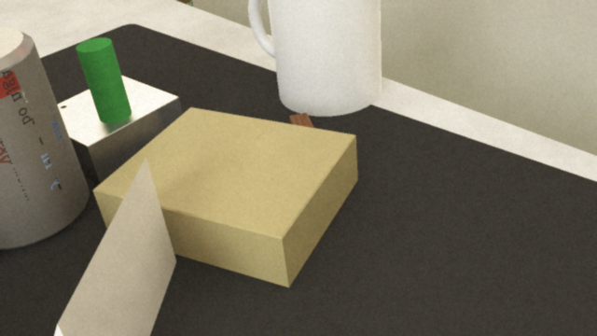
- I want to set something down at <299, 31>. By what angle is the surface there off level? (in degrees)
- 90 degrees
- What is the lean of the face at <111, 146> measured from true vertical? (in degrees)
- 0 degrees
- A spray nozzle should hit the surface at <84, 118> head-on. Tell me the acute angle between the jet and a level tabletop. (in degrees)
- 90 degrees
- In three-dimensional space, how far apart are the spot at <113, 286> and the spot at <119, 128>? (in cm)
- 16.5 centimeters
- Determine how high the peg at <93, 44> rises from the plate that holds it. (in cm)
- 5.1 centimeters
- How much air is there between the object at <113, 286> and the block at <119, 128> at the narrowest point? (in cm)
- 7.8 centimeters
